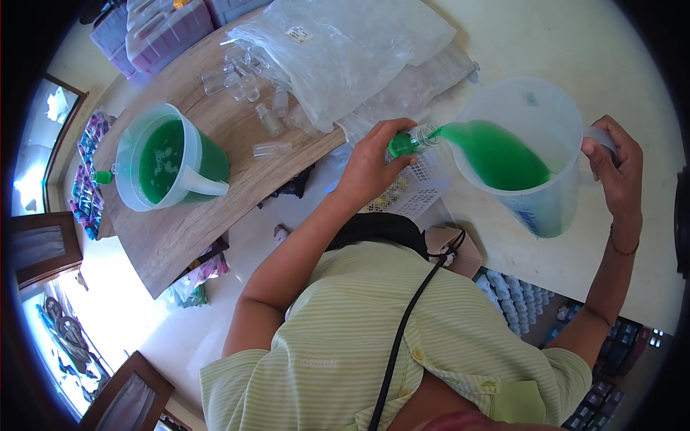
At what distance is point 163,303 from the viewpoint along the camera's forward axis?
0.77m

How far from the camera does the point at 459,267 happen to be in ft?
4.23

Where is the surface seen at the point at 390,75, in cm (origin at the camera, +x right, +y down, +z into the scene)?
(8.2, -31.5, 39.7)

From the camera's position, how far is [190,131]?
0.25m

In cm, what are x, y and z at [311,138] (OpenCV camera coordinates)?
(-10.1, -20.4, 51.1)

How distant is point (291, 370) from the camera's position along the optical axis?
140 millimetres

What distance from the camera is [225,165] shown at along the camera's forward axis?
0.45 m

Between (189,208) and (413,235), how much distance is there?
537mm

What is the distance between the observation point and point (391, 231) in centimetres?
43.4

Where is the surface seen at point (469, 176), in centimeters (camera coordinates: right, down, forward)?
(11.8, -4.6, 20.0)

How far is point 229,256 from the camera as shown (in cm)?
114.2

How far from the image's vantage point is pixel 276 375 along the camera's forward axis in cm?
14.2

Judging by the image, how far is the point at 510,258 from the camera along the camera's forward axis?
97.2 cm

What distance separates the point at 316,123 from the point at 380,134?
222 mm
